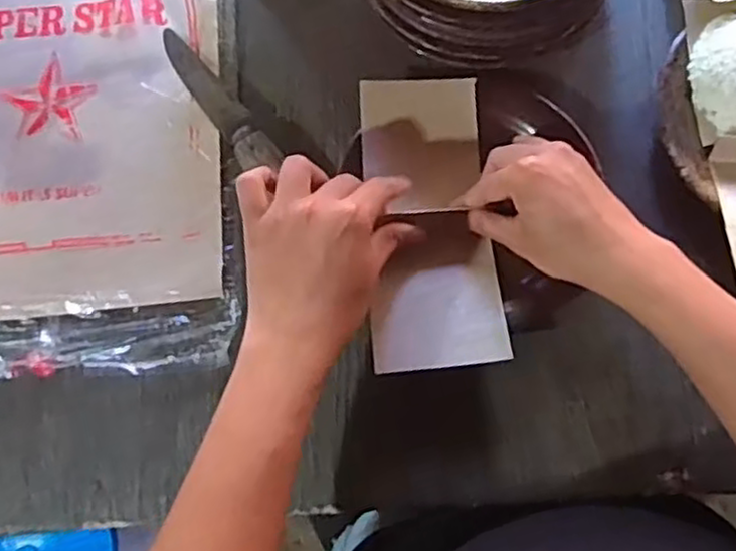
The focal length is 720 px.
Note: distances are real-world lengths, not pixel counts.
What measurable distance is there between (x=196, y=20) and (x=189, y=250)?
7.39 inches

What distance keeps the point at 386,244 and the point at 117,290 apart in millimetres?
198

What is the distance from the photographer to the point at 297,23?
22.53 inches

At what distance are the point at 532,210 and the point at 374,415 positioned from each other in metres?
0.178

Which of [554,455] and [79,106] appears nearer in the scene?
[554,455]

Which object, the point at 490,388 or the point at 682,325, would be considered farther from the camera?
the point at 490,388

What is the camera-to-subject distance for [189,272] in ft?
1.733

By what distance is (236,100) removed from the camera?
54.9cm

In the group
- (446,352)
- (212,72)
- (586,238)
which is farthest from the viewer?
(212,72)

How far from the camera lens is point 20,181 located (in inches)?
22.07

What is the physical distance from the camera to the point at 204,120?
1.815ft

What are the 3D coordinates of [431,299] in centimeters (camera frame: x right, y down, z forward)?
(4.4, 1.5, 49.0)

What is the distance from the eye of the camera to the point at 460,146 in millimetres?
520

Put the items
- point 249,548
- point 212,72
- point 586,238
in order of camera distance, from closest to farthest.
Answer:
1. point 249,548
2. point 586,238
3. point 212,72

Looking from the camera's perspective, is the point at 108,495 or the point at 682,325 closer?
the point at 682,325

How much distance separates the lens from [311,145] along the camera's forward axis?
547mm

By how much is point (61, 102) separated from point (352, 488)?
1.194 feet

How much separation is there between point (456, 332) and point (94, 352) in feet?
0.823

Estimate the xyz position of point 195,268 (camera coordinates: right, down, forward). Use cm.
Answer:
(-12.2, -0.6, 52.8)

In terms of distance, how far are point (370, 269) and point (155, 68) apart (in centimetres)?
26.6

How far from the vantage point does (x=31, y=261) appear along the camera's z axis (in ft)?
1.779

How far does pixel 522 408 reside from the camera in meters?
0.486

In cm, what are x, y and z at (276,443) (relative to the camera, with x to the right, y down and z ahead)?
(-4.7, 8.8, 39.3)
